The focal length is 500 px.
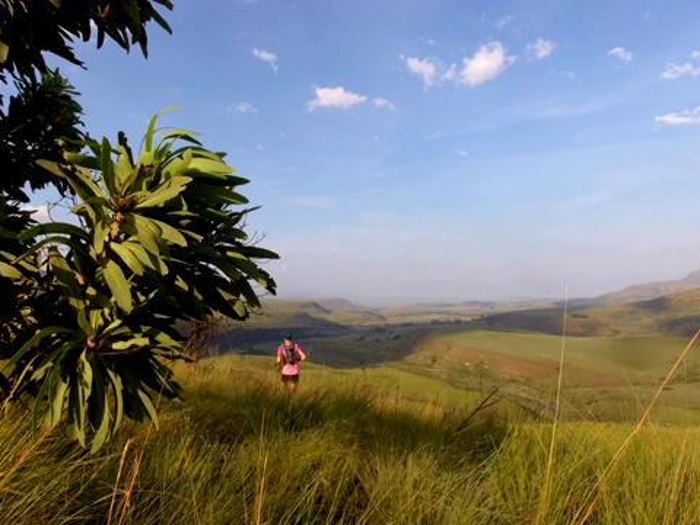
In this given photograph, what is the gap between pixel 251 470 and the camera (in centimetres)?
350

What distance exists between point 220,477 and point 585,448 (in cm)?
369

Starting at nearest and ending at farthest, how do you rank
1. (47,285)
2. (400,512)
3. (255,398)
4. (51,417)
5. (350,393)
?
(51,417)
(47,285)
(400,512)
(255,398)
(350,393)

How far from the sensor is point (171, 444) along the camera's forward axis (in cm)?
359

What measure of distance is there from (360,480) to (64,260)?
2.60 m

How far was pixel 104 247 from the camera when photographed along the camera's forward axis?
2183 millimetres

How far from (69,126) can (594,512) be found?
4698mm

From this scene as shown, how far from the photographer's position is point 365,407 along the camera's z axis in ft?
20.8

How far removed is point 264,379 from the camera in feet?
27.6

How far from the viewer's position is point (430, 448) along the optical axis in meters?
4.60

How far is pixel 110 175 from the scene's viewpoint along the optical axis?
82.2 inches

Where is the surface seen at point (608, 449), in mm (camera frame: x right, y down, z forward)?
(2506, 1819, 4959)

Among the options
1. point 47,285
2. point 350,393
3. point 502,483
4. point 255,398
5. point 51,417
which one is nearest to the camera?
point 51,417

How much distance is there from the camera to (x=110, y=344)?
2.25 m

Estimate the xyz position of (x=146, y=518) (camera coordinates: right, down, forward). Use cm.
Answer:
(-106, 134, 261)

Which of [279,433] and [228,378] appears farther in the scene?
[228,378]

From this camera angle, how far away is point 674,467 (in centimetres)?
429

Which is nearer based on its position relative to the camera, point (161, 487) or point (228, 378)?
point (161, 487)

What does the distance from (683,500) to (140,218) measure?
4356 millimetres

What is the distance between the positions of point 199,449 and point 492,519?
2181mm

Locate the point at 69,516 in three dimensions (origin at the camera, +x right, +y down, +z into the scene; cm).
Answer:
(-139, 126, 247)

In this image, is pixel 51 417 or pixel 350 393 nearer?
pixel 51 417

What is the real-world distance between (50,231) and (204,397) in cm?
415
